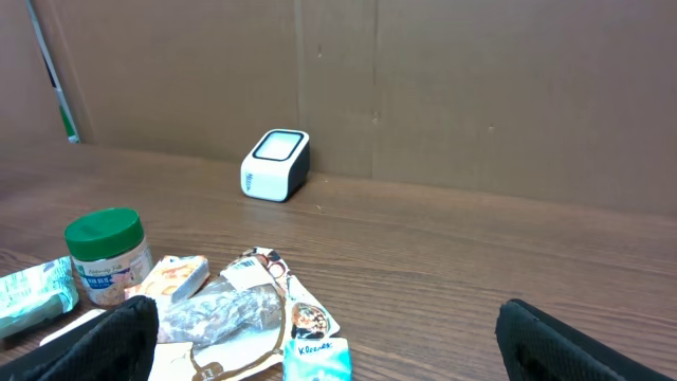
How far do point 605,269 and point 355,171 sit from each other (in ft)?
1.336

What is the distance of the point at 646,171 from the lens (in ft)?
1.659

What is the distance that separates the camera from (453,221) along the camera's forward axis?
509 mm

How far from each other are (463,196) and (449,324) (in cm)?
30.1

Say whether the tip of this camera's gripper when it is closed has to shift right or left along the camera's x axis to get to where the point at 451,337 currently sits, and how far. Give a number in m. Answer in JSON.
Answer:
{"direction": "right", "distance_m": 0.108}

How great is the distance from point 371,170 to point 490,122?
0.221m

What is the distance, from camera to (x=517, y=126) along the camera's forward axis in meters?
0.539

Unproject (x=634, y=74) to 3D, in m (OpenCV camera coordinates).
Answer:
(0.408, -0.156, 0.465)

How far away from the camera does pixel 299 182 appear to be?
0.613m

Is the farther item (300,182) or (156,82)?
(156,82)

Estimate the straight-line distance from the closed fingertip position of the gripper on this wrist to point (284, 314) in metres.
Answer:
0.243

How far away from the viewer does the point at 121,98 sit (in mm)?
805

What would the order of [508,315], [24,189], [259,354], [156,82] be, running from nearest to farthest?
[508,315] < [259,354] < [24,189] < [156,82]

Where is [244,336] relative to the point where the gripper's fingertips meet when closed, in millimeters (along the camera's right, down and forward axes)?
(-80, 95, 207)

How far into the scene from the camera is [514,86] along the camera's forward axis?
1.697ft

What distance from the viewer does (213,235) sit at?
48.3 centimetres

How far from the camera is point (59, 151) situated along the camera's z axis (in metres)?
0.835

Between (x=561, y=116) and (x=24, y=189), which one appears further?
(x=24, y=189)

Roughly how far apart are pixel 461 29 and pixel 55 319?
2.037 ft

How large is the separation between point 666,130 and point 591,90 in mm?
115

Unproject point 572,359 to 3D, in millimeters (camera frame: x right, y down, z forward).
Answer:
(48, 34, 68)

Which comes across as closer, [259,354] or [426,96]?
[259,354]

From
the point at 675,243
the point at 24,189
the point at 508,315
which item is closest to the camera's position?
the point at 508,315

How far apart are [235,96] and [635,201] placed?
2.352 ft

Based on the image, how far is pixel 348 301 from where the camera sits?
36.2 centimetres

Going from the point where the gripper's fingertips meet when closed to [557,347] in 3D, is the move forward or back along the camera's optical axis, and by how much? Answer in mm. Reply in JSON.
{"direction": "back", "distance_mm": 23}

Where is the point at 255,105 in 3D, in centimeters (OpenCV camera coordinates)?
(-15.9, -16.7, 68.4)
